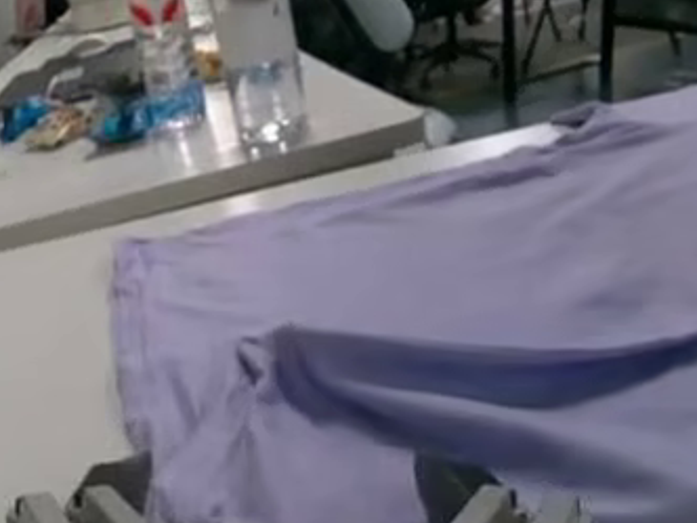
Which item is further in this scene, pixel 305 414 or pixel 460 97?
pixel 460 97

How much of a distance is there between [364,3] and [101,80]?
135.0 centimetres

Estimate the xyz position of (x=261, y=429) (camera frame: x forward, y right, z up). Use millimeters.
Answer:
(262, -34, -65)

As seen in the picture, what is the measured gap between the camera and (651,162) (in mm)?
460

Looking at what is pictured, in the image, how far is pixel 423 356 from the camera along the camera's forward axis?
27.6 cm

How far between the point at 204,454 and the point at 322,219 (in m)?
0.215

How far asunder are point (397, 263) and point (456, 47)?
12.599 ft

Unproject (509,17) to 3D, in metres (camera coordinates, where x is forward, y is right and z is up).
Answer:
(3.179, 0.671, 1.040)

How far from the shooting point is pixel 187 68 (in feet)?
2.398

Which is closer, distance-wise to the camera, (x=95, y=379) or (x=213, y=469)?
(x=213, y=469)

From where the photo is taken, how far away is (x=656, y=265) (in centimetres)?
35.0

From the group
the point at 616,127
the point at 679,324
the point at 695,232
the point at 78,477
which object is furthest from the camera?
the point at 616,127

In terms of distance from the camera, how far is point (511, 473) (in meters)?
0.266

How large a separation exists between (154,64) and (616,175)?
0.476 meters

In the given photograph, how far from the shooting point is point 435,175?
48.4cm

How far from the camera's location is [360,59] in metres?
2.420

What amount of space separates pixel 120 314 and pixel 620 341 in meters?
0.243

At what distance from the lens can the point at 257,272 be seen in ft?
1.317

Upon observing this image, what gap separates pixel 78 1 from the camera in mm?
1973

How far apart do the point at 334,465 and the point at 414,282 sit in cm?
13.0

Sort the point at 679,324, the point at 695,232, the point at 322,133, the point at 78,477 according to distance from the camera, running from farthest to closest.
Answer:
1. the point at 322,133
2. the point at 695,232
3. the point at 679,324
4. the point at 78,477

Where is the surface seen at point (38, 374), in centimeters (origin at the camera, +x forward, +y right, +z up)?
(33.6, -16.0, -5.8)

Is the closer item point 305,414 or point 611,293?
point 305,414
